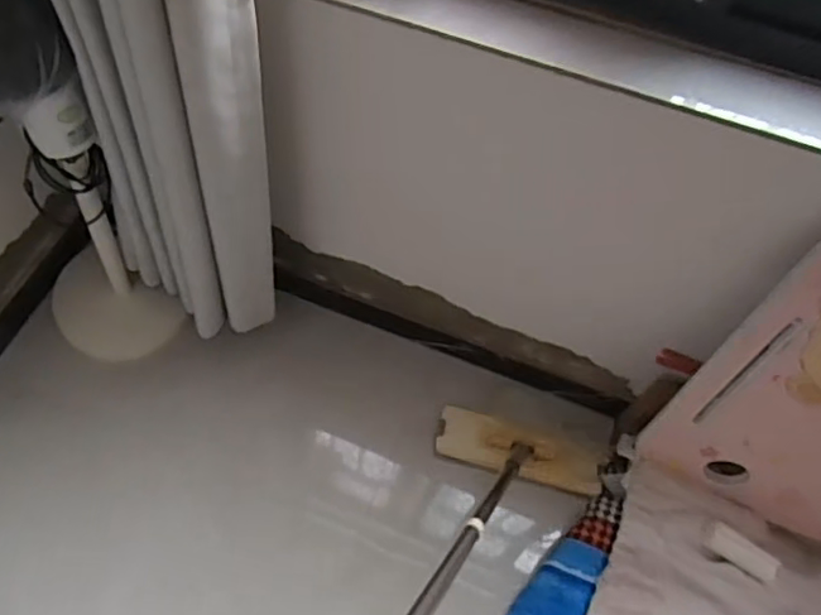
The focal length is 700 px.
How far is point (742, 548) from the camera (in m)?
1.15
